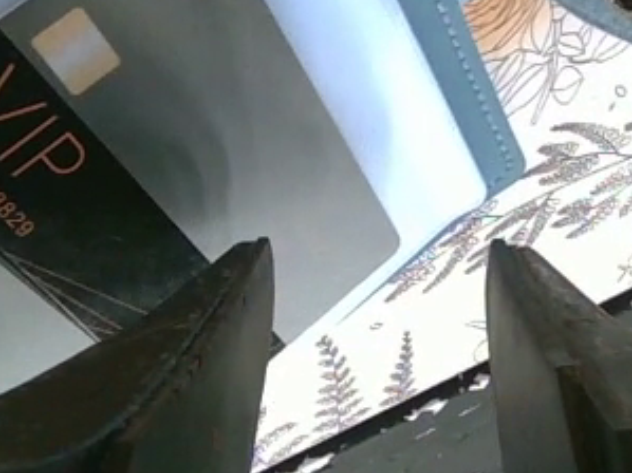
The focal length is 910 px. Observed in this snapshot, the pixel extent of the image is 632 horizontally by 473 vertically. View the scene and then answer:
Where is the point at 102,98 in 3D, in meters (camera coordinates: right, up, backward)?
(-0.031, 0.020, -0.134)

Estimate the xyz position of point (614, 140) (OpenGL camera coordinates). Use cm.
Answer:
(7.4, 2.4, -21.9)

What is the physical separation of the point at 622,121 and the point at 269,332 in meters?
0.122

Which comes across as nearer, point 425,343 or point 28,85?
point 28,85

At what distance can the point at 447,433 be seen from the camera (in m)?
0.245

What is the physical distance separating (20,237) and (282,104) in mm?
46

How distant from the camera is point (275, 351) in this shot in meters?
0.181

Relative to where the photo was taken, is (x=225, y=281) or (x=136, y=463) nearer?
(x=136, y=463)

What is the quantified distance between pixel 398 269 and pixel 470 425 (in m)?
0.075

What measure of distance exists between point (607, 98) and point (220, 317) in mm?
137

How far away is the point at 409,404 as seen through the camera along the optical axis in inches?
9.10

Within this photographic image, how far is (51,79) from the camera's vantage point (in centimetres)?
12.9

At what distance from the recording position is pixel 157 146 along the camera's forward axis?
0.468ft

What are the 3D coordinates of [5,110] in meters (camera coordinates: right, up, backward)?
(-0.042, 0.017, -0.127)

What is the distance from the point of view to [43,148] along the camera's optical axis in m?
0.133

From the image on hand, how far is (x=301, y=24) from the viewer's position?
0.481 ft

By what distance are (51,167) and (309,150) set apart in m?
0.045

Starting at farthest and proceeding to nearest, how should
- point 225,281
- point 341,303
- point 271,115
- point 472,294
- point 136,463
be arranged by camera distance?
point 472,294
point 341,303
point 271,115
point 225,281
point 136,463

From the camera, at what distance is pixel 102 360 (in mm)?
96

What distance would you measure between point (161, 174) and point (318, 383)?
8.1 cm

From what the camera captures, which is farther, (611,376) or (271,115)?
(271,115)

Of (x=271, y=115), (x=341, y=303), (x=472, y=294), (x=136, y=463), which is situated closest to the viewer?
(x=136, y=463)

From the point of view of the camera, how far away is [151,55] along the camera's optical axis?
13.5 centimetres
